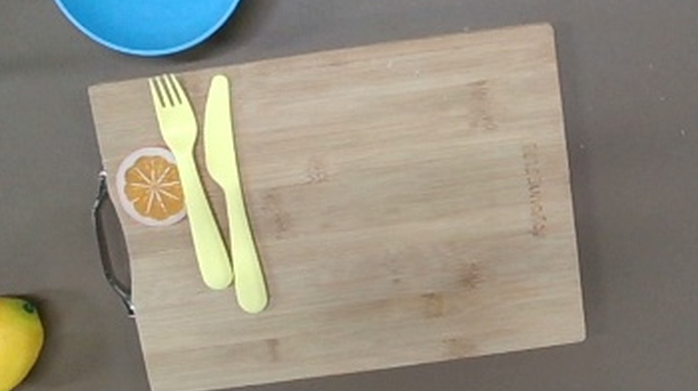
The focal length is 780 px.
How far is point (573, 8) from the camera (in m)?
0.55
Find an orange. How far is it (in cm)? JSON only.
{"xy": [150, 192], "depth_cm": 54.7}
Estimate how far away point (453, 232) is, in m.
0.56
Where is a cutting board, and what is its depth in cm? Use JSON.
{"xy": [407, 166], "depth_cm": 55.0}
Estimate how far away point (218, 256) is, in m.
0.55
